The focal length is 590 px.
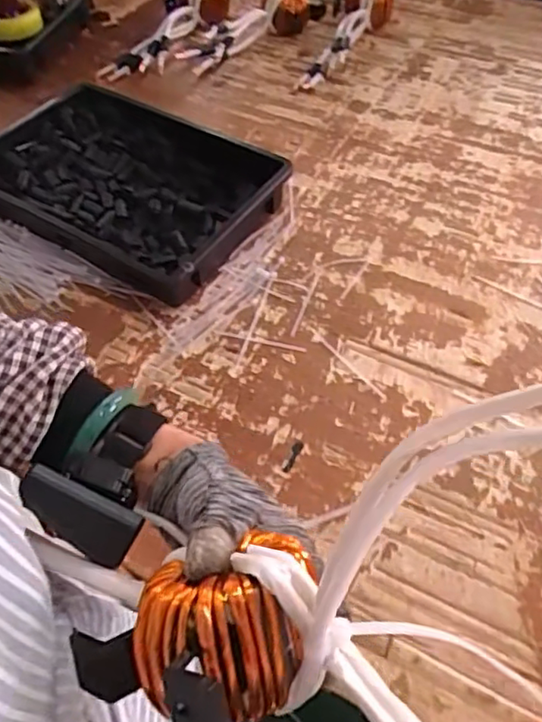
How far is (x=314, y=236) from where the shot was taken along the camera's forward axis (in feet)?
2.488

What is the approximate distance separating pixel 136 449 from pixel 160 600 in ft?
0.378

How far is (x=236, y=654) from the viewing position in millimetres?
260

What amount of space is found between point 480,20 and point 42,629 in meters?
1.222

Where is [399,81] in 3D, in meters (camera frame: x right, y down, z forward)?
(0.221, -0.479, 0.987)

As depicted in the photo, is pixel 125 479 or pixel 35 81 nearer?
pixel 125 479

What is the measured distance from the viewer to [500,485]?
54.7 centimetres

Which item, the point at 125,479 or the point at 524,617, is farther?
the point at 524,617

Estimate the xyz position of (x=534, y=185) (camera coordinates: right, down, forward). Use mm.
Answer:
(364, -242, 791)

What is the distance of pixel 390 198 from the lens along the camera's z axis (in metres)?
0.797

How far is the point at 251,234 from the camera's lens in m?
0.756

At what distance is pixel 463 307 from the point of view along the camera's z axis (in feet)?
2.204

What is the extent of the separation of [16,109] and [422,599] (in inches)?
37.61

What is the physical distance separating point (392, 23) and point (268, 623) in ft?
3.843

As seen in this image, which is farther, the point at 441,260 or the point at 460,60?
the point at 460,60

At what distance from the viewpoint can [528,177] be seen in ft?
2.628

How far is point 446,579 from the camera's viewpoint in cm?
50.3

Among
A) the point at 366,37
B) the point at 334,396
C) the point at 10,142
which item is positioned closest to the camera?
the point at 334,396

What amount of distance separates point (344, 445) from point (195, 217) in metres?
0.361

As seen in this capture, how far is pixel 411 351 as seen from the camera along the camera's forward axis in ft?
2.102

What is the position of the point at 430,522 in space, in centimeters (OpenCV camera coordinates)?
(14.2, 14.4, 53.2)

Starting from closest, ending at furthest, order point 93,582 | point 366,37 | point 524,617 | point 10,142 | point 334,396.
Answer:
point 93,582 → point 524,617 → point 334,396 → point 10,142 → point 366,37

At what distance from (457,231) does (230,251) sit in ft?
0.956
